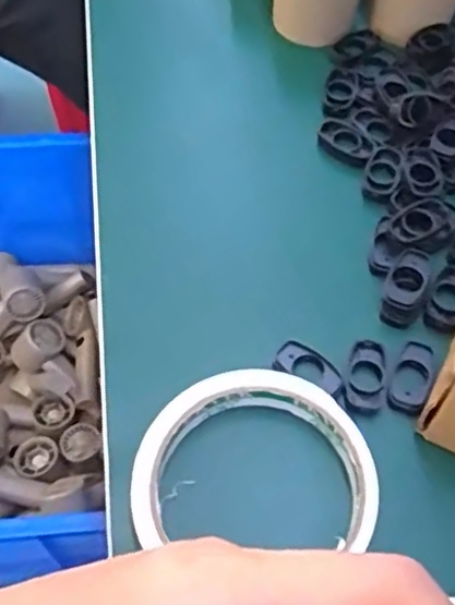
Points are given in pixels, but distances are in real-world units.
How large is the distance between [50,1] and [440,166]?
0.557 m

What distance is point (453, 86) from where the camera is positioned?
1.281 feet

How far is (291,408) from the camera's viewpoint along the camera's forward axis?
0.297 m

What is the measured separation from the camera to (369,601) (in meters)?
0.132

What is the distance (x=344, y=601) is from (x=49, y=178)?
858 mm

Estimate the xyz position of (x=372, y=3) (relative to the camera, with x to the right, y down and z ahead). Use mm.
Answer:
(86, -176, 417)

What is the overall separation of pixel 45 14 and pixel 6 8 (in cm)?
4.0

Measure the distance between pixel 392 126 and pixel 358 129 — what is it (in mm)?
19

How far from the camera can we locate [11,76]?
1.330 metres

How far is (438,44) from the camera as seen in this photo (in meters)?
0.405

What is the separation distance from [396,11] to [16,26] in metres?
0.480

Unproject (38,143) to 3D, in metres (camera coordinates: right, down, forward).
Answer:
(-0.228, -0.193, 0.876)

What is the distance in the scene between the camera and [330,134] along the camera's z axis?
38.1 centimetres

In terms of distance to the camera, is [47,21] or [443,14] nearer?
[443,14]

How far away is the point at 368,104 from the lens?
0.389 metres

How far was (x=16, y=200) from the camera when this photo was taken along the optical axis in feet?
3.136

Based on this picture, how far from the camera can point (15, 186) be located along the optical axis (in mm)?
934

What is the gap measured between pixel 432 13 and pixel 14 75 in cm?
107.7

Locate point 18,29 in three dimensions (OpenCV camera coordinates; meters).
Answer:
(-0.219, -0.286, 0.755)
